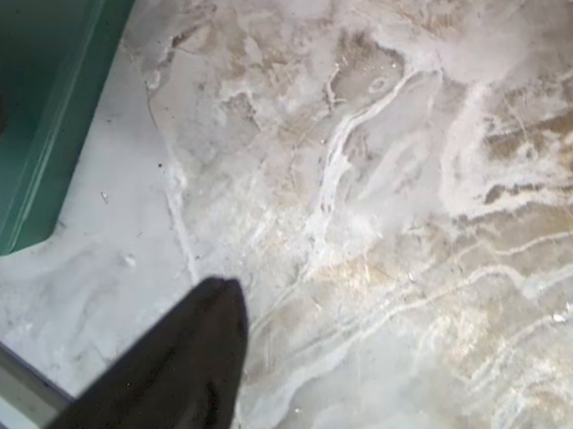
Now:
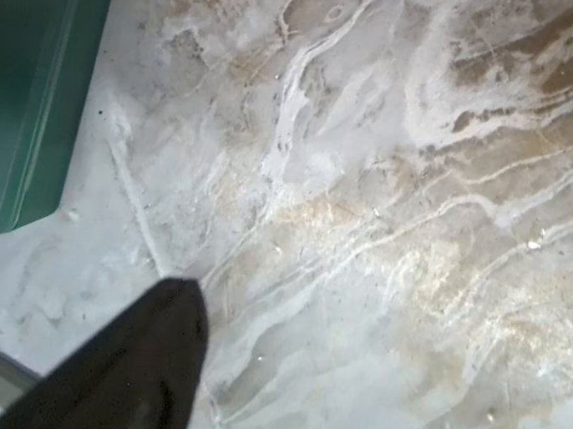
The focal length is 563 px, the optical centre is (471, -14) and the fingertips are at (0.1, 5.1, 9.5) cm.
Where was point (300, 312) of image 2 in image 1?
[336, 368]
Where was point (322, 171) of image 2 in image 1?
[361, 233]
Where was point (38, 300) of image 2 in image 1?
[95, 340]
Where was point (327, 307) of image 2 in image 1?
[362, 365]
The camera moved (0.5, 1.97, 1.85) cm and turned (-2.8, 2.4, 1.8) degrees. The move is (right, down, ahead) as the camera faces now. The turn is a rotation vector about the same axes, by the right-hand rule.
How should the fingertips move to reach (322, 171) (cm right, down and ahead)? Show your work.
Same point in image 1: (361, 233)
Lens distortion: small, but non-square pixels can throw off triangulation
Depth by eye: about 22.4 cm
Right of the camera: about -5.9 cm
Down from the camera: about 6.8 cm
From the fingertips = (right, down, depth) - fingertips = (-5.9, 6.8, 22.4) - (0.1, 5.1, 9.5) = (-6.0, 1.7, 12.9) cm
If I closed now, would that point be between the fingertips? no
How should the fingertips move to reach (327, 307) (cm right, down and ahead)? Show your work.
Same point in image 1: (362, 365)
Lens distortion: small, but non-square pixels can throw off triangulation
Depth by eye: about 21.8 cm
Right of the camera: about -5.6 cm
Down from the camera: about 11.6 cm
From the fingertips = (right, down, depth) - fingertips = (-5.6, 11.6, 21.8) - (0.1, 5.1, 9.5) = (-5.7, 6.5, 12.3) cm
If I closed now, would that point be between the fingertips? no
